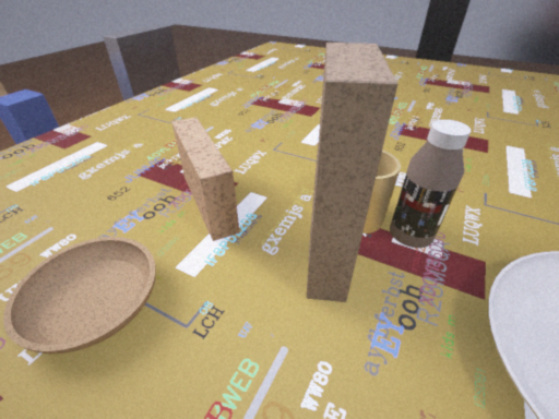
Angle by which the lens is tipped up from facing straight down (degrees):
50 degrees
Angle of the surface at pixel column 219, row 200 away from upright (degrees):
0 degrees
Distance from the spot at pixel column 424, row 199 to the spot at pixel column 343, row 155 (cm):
14.3 cm
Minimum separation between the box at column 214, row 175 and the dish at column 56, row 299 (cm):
6.0 cm
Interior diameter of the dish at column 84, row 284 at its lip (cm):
10.5 cm
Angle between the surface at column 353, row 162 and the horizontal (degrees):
90 degrees
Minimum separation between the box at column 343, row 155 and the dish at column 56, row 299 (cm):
13.1 cm
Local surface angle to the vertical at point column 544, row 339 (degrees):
90 degrees
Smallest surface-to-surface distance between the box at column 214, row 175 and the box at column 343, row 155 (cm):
7.6 cm
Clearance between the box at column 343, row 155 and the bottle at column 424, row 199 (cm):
5.3 cm
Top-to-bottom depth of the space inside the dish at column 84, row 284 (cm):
1.8 cm
